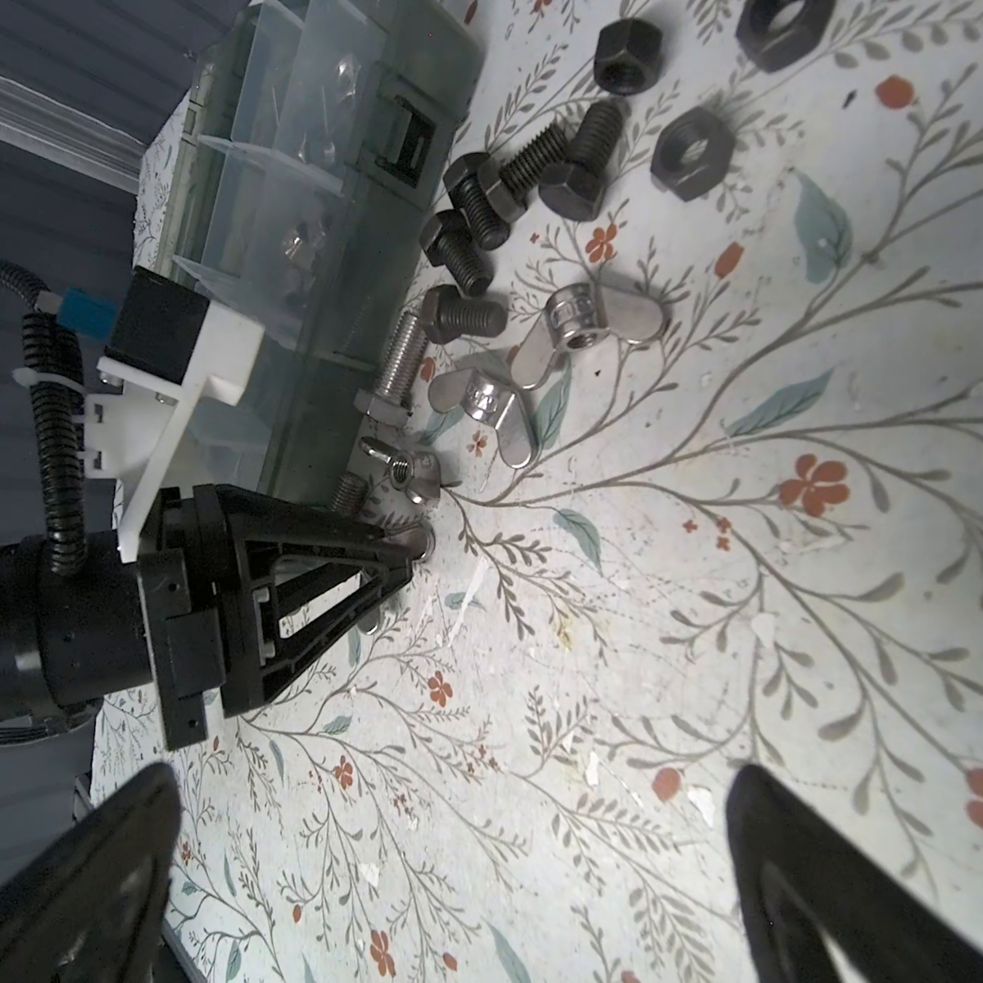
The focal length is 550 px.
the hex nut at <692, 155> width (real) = 2.4 cm
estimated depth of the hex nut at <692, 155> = 17.8 cm
